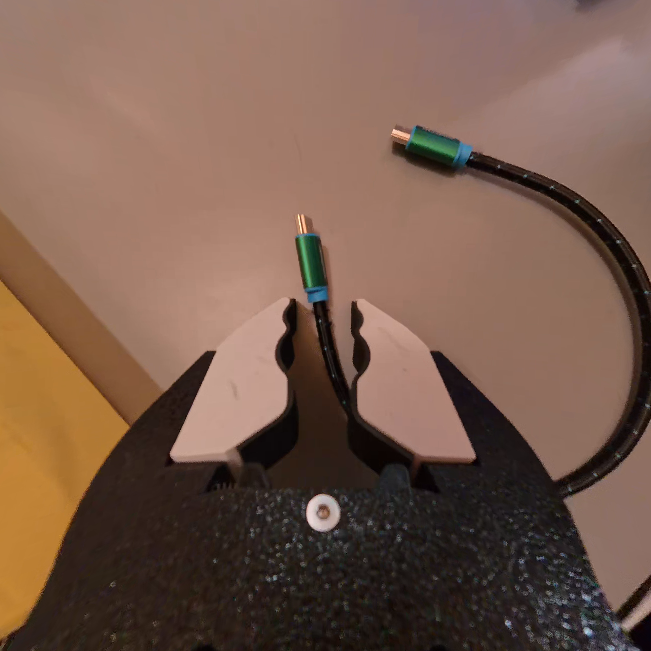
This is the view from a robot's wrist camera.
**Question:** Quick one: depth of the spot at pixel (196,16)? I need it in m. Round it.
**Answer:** 0.16 metres.

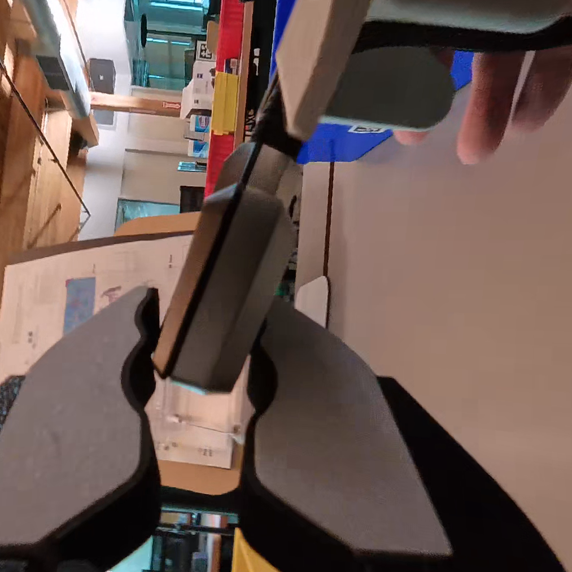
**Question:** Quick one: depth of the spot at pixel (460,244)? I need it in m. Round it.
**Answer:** 0.32 metres.

